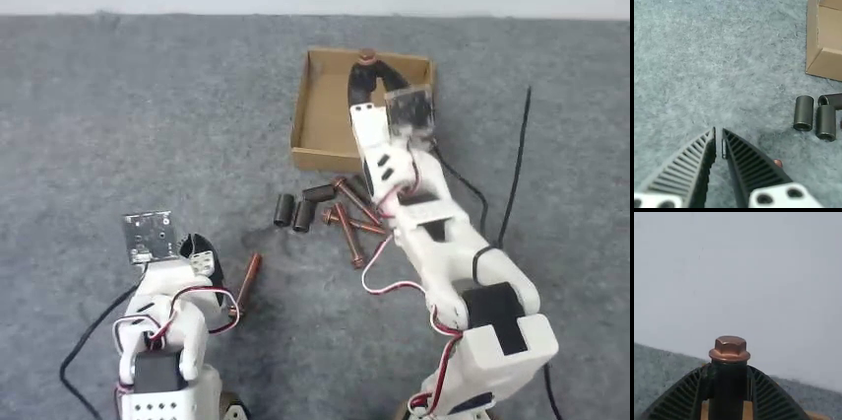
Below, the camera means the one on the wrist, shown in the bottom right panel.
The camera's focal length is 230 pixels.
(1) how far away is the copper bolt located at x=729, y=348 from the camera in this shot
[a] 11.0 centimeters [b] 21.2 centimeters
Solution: [a] 11.0 centimeters
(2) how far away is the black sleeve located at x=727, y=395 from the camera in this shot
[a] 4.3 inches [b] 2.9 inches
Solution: [a] 4.3 inches
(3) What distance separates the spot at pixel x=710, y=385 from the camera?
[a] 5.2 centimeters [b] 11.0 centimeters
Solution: [b] 11.0 centimeters
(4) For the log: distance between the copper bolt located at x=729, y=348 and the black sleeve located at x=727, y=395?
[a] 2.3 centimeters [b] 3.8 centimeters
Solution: [a] 2.3 centimeters
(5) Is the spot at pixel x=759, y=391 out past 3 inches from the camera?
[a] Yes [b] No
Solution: [a] Yes
